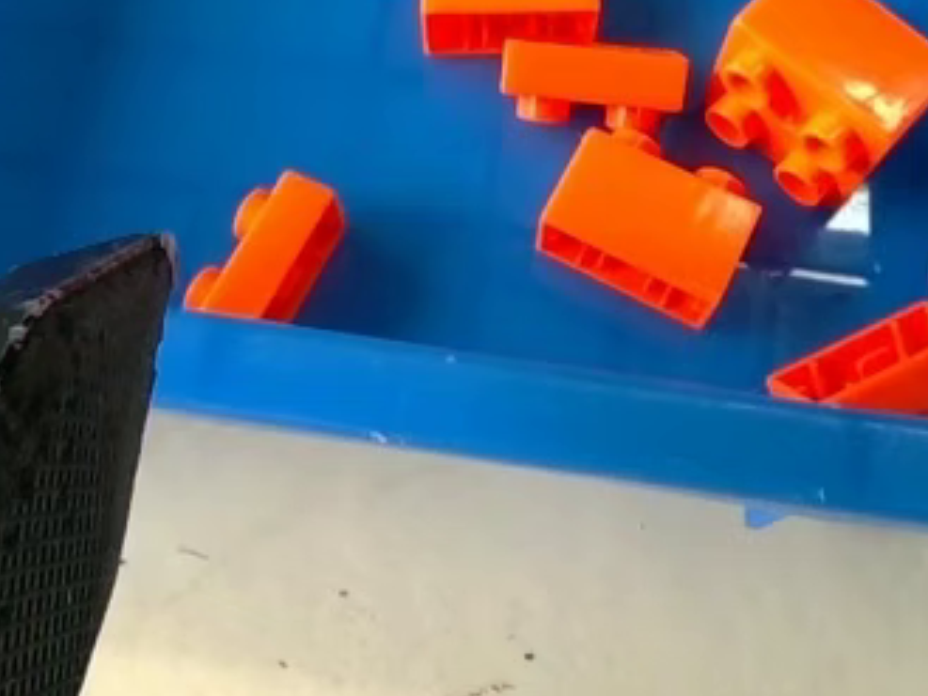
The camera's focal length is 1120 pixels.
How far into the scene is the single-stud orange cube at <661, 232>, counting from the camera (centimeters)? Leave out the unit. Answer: 17.0
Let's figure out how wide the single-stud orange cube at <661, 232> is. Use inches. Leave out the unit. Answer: 1.2
